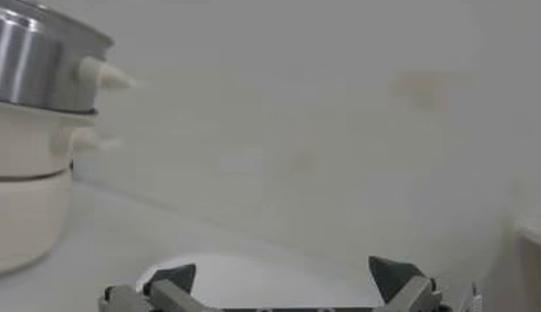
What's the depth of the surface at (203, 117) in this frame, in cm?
~71.3 cm
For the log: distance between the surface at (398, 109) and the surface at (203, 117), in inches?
~12.8 in
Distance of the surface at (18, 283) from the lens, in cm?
~36.4 cm
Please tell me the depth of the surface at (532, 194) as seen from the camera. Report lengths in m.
~0.748 m
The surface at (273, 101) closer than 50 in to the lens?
yep
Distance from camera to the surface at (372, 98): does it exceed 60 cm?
yep
